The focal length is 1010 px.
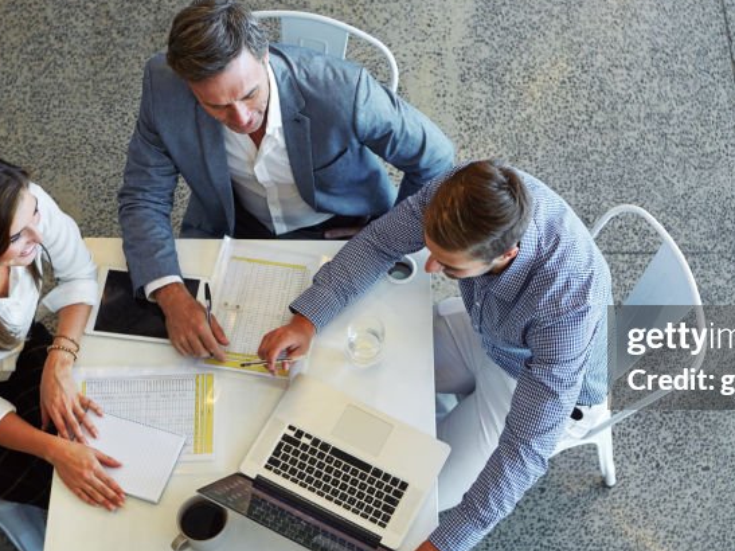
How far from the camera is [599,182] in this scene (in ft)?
9.31

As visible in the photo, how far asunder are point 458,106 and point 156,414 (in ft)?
4.91

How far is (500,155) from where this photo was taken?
2886mm

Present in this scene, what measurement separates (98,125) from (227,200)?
96 cm

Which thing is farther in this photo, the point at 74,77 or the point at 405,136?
the point at 74,77

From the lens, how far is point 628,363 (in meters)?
2.07

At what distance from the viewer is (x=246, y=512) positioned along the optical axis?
1651mm

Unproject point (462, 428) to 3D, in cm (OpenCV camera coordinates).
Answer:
(20, 32, 214)

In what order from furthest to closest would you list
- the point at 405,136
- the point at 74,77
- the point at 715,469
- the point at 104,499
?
the point at 74,77 → the point at 715,469 → the point at 405,136 → the point at 104,499

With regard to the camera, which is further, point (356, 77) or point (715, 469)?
point (715, 469)

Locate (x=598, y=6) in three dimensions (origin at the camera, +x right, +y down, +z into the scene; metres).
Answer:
(0.72, -0.84, 3.08)

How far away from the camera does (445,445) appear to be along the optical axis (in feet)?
5.59

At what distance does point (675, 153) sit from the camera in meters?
2.88

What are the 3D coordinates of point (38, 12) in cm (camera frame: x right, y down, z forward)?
(-97, -78, 308)

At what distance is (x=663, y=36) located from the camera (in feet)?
9.96

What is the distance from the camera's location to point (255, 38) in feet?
5.99

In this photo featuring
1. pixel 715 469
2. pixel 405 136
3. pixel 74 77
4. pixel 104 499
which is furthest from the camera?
pixel 74 77

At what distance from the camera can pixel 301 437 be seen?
1745mm

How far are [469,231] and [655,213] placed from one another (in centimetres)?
138

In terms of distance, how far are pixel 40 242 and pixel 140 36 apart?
52.9 inches

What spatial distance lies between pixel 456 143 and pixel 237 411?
134cm

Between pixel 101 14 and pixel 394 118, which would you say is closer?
pixel 394 118

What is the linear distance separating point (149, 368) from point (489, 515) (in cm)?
65
